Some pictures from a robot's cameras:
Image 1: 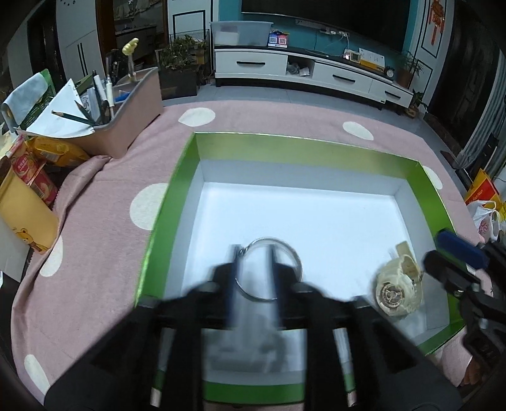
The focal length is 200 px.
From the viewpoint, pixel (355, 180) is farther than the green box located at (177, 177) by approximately 0.07m.
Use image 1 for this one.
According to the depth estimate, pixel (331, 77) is 1.37m from the camera.
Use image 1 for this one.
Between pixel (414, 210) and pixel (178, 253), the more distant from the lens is pixel (414, 210).
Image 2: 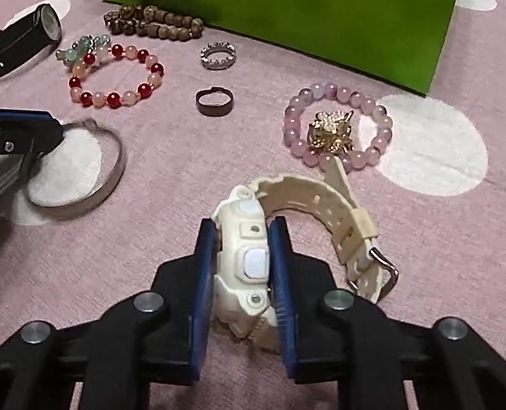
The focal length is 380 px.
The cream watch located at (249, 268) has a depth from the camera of 0.11m.
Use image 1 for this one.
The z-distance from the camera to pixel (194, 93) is 1.39m.
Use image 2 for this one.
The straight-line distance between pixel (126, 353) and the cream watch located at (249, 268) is 0.05m.
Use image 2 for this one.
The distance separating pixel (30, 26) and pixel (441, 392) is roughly 0.31m.
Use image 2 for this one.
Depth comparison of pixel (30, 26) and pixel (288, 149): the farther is pixel (30, 26).
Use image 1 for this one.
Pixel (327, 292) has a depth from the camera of 0.16m.
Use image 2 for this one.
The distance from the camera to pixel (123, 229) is 0.16m.
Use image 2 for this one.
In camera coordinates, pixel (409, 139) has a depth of 0.18m.
